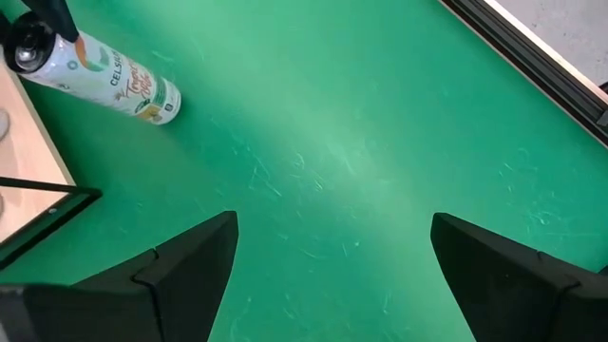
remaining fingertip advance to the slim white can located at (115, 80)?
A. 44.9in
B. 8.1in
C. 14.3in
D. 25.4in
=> B
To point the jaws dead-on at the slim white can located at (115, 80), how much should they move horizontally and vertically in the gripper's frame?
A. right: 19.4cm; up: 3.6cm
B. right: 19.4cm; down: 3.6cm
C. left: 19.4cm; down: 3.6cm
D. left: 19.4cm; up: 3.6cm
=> D
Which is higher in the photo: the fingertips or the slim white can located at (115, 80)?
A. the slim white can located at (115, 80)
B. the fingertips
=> A
